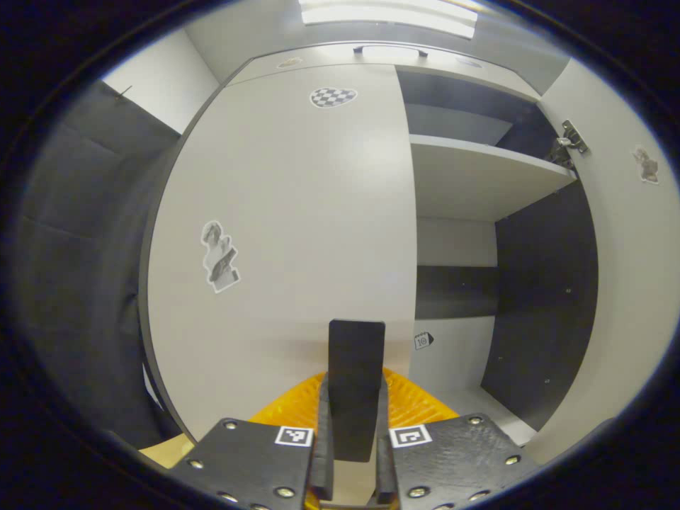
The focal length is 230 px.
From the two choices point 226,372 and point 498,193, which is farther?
point 498,193

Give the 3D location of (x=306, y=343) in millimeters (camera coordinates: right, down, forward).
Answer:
(-26, 74, 155)

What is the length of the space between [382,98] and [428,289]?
372 millimetres

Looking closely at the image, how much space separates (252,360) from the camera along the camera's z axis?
0.517ft

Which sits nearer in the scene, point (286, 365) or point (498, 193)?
point (286, 365)

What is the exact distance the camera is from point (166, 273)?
177mm

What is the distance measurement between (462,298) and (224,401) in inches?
17.36

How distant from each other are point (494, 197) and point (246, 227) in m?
0.341

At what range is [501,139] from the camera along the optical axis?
11.73 inches

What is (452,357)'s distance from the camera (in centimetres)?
39.5

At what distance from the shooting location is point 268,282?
6.46 inches

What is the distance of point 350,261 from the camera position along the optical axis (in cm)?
16.0

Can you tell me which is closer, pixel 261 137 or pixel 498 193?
pixel 261 137

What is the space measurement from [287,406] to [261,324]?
0.279ft

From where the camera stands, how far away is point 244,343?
16.0cm

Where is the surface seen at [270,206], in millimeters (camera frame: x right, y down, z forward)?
(-56, -44, 173)

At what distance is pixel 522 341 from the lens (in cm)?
27.5
